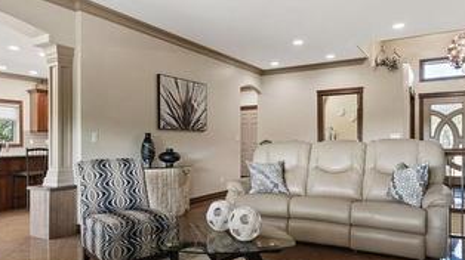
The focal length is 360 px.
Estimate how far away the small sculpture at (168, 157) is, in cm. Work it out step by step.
Endpoints: (163, 165), (178, 152)
Real size ≈ 27.7 cm
Size in the image = √((178 - 163)² + (165 - 152)²) = 20 px
Depth = focal length · real size / size in the image = 360 · 27.7 / 20 = 498.6 cm
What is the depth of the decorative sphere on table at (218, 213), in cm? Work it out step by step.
Endpoints: (218, 199), (218, 231)
Real size ≈ 21.4 cm
Size in the image = 231 - 199 = 32 px
Depth = focal length · real size / size in the image = 360 · 21.4 / 32 = 240.7 cm
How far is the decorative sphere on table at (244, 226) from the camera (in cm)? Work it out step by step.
Endpoints: (244, 205), (244, 242)
Real size ≈ 22.9 cm
Size in the image = 242 - 205 = 37 px
Depth = focal length · real size / size in the image = 360 · 22.9 / 37 = 222.8 cm
